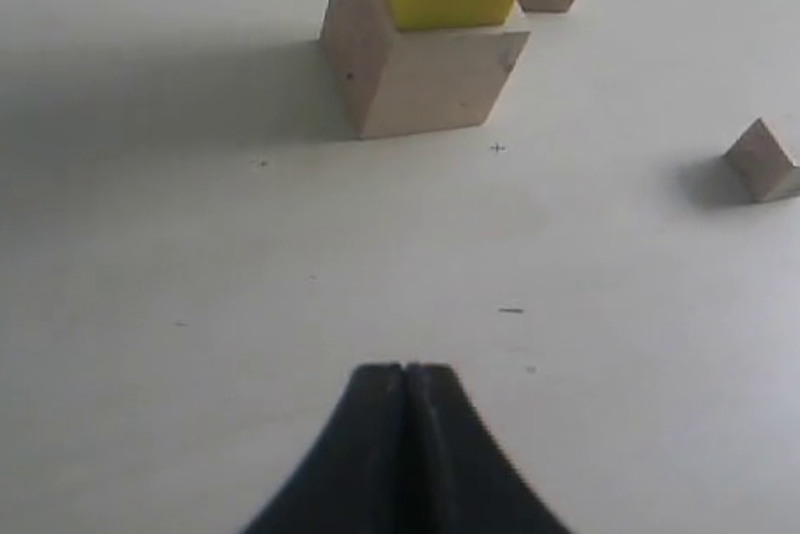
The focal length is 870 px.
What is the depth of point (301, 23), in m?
0.524
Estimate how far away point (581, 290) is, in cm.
46.3
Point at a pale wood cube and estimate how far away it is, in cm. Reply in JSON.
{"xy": [412, 82], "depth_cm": 45.1}
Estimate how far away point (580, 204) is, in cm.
49.7
